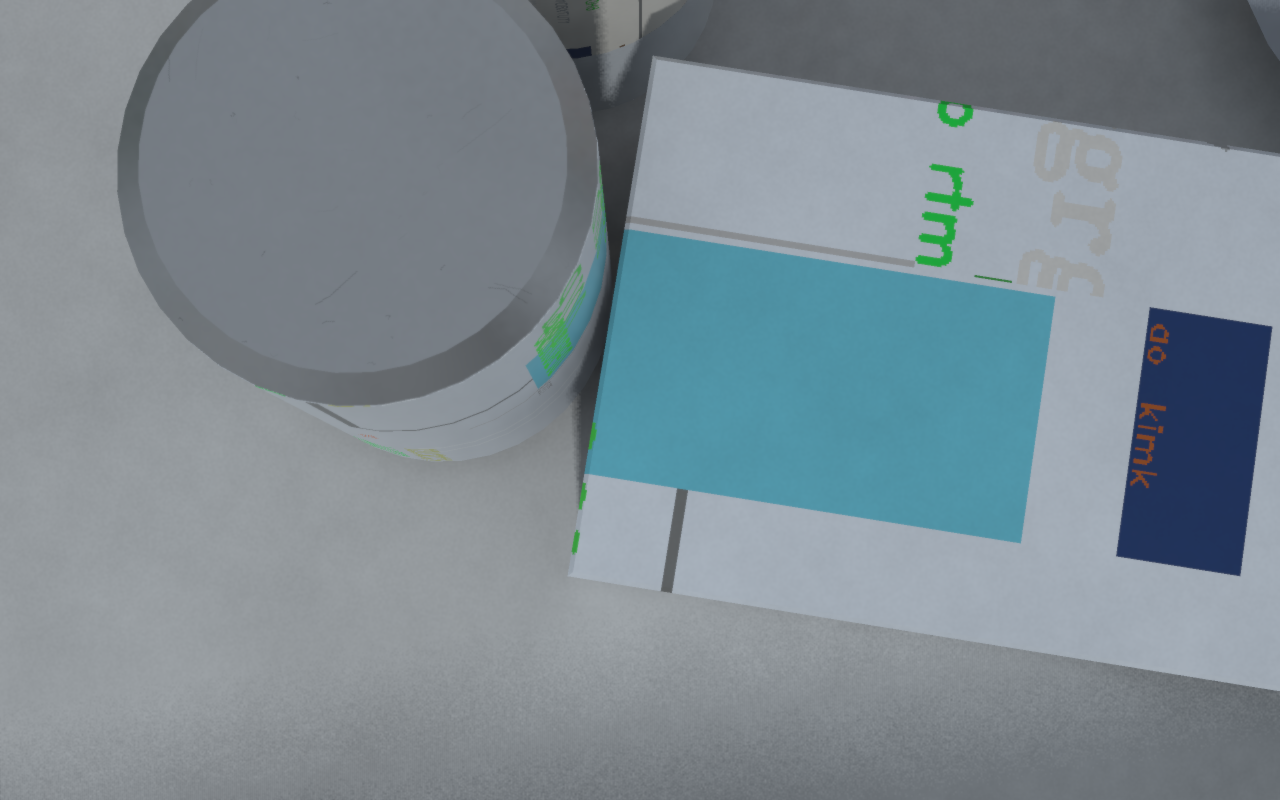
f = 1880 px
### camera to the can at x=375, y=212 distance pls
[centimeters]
~25.2 centimeters

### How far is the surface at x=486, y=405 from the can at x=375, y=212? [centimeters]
~4.7 centimeters

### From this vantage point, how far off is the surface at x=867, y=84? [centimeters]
~37.9 centimeters

